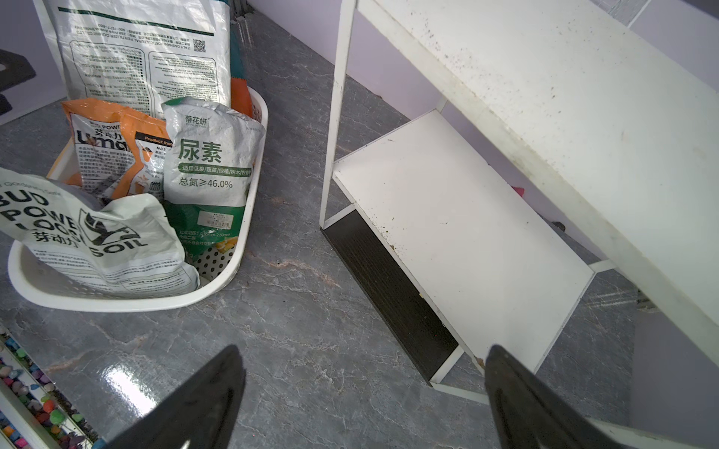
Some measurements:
**Question:** Estimate the distance that separates the bag @ (215, 137) and the basket @ (83, 300).
a) 214 mm
b) 461 mm
**Answer:** a)

**Question:** The bag @ (215, 137) — real length?
a) 180 mm
b) 303 mm
**Answer:** a)

